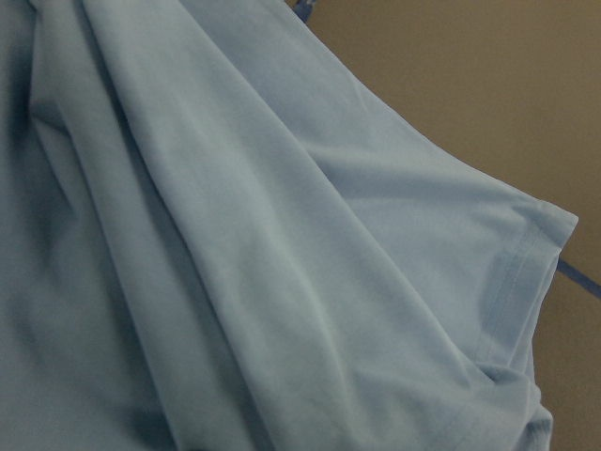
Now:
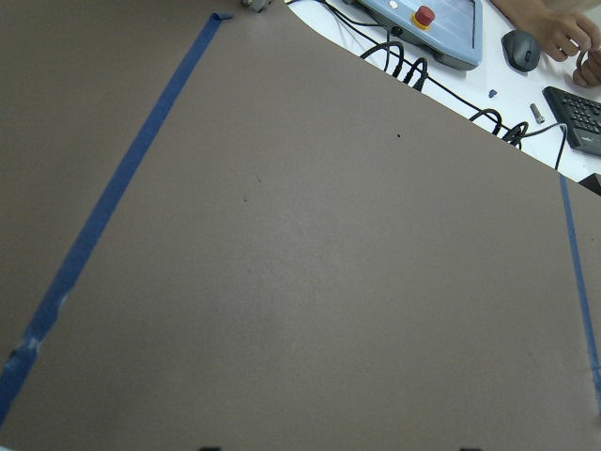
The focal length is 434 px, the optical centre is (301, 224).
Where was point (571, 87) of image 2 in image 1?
out of view
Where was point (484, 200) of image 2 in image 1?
out of view
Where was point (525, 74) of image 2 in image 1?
out of view
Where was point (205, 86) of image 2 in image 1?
out of view
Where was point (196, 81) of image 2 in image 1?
out of view
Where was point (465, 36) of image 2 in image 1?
out of view
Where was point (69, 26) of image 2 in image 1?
out of view
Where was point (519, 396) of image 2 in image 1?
out of view
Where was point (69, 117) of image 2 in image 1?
out of view
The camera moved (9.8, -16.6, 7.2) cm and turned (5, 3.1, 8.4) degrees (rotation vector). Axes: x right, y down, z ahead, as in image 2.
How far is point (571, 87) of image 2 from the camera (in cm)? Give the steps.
Match in image 1: out of view, so can't triangulate
Depth ~ 89.2 cm
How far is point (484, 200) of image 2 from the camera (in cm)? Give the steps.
Match in image 1: out of view, so can't triangulate
Depth ~ 41.0 cm
